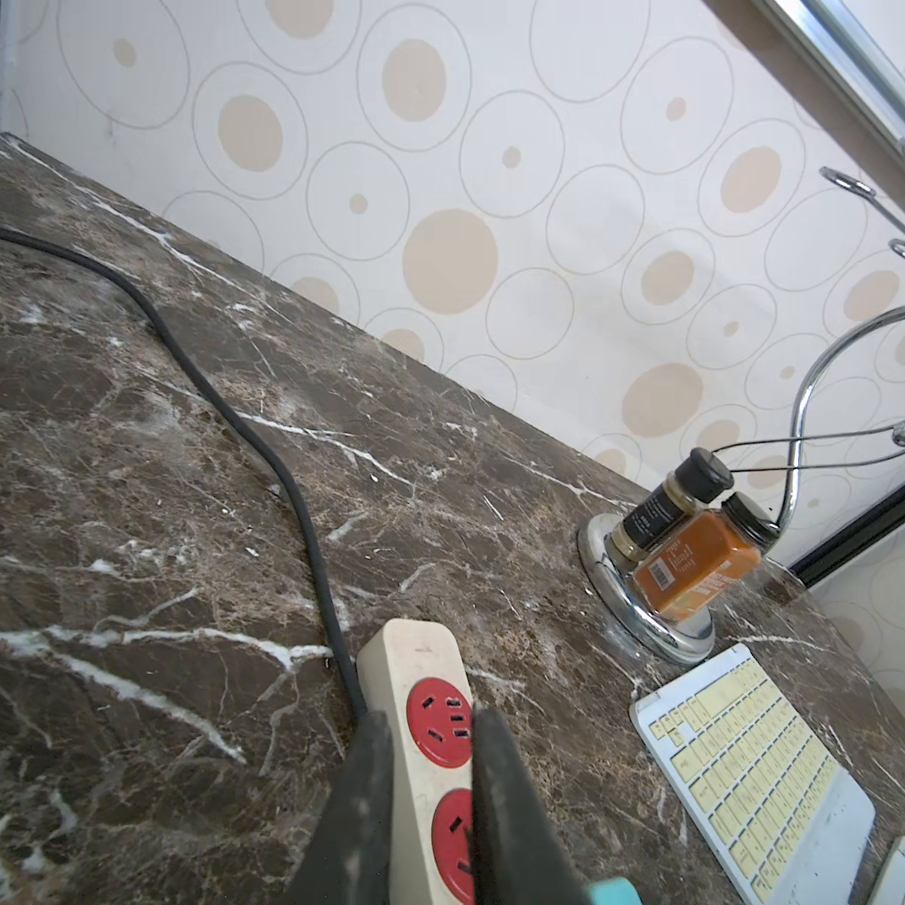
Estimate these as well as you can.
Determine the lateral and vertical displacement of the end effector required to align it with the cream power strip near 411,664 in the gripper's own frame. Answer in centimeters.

0.8 cm left and 10.6 cm down

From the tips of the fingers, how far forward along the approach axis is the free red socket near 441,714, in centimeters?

around 9.3 cm

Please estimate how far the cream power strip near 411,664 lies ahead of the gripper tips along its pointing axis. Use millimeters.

around 111 mm

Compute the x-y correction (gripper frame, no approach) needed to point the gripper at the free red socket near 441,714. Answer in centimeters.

0.6 cm right and 11.6 cm down

